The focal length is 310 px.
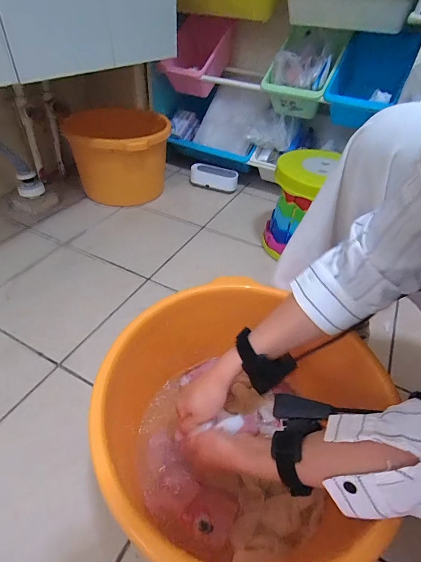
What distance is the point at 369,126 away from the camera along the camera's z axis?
34.9 cm

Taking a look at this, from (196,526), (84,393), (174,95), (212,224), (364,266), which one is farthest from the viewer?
(174,95)

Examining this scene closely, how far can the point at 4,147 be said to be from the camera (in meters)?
1.009

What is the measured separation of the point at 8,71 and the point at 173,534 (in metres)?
0.928

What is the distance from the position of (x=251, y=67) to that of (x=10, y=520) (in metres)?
1.523

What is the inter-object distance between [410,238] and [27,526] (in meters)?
0.607

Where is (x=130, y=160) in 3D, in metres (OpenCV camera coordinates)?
(-0.258, -0.388, 1.009)

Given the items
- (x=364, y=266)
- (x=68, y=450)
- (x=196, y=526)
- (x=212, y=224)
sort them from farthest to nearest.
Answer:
(x=212, y=224) → (x=68, y=450) → (x=196, y=526) → (x=364, y=266)

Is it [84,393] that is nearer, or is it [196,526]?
[196,526]

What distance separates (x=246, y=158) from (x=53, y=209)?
720 mm

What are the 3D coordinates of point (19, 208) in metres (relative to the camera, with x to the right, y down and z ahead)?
(-0.634, -0.239, 1.034)

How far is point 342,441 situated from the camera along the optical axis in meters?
0.302

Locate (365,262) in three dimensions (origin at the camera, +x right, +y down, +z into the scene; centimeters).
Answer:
(16.5, -1.9, 33.2)

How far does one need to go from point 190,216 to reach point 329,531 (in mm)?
1234

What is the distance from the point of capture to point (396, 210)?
0.306 meters

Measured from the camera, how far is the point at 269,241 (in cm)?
92.2

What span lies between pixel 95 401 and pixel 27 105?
3.439 ft

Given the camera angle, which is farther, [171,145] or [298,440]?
[171,145]

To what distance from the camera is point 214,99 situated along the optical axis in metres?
1.205

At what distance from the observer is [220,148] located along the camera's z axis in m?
1.221

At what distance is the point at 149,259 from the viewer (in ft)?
3.028

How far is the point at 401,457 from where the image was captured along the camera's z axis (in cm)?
25.5
